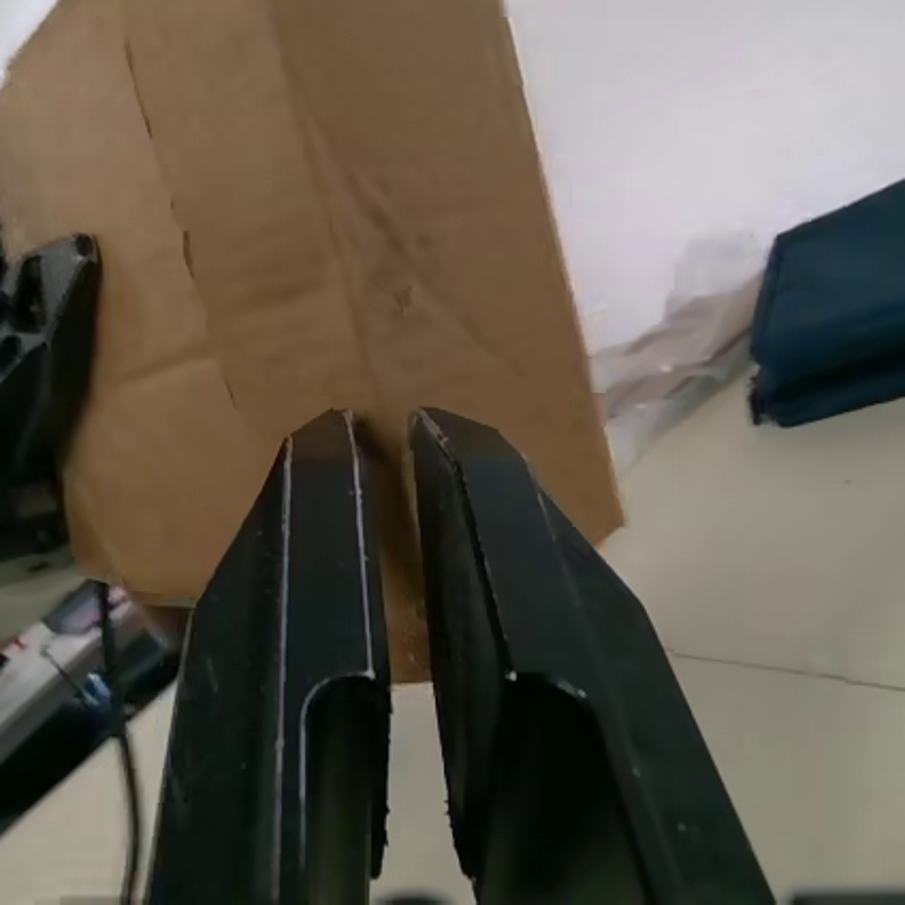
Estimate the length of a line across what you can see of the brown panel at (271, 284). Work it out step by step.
True span ≈ 7.9 cm
Edge pixels: (101, 324), (554, 218)
Span in the image = √((554 − 101)² + (324 − 218)²) = 465 px
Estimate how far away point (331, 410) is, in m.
0.099
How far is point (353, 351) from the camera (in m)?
0.102
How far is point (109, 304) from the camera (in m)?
0.133
